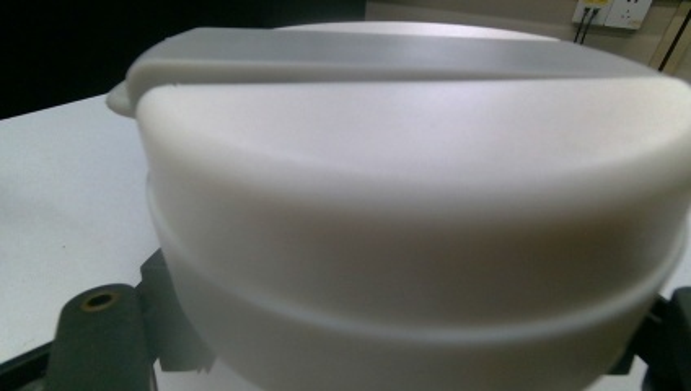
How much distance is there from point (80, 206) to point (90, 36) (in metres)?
0.52

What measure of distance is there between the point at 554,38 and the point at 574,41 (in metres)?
0.06

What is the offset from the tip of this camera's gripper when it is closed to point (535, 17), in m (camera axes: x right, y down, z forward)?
(0.573, -0.554, 0.955)

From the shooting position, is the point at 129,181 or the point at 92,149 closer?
the point at 129,181

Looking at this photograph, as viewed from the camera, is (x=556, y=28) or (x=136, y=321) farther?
(x=556, y=28)

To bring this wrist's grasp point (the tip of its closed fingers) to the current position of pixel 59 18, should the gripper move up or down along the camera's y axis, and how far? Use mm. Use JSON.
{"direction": "up", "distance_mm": 283}

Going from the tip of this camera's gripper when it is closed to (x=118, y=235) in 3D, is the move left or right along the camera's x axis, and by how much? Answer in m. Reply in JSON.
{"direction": "left", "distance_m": 0.131}

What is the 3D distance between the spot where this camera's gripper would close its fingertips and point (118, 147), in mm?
244

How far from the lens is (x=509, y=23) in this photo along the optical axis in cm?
111.0

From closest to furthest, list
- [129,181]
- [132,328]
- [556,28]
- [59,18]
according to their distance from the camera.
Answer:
[132,328] → [129,181] → [59,18] → [556,28]

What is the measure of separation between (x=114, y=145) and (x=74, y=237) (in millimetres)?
108

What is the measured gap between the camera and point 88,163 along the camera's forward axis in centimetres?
25.0

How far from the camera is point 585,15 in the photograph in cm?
100.8

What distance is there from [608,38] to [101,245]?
1330 mm

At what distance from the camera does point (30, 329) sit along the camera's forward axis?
0.473ft

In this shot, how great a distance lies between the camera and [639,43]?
100.3 centimetres

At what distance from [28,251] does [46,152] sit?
11.8 cm

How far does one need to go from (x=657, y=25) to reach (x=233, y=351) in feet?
4.44

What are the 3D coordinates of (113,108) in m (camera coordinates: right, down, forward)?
(-0.213, -0.081, 0.324)

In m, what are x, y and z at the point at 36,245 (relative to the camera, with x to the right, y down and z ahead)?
(-0.161, 0.026, 0.184)

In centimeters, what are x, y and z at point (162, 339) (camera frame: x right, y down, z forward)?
(-3.7, 2.9, 7.1)

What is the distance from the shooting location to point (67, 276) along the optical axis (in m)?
0.17

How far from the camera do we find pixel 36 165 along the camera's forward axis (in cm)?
24.8

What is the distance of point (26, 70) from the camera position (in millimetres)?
534

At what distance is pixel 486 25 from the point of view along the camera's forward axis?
3.749ft

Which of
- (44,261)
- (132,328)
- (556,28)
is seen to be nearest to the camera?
(132,328)

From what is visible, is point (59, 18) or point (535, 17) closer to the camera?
point (59, 18)
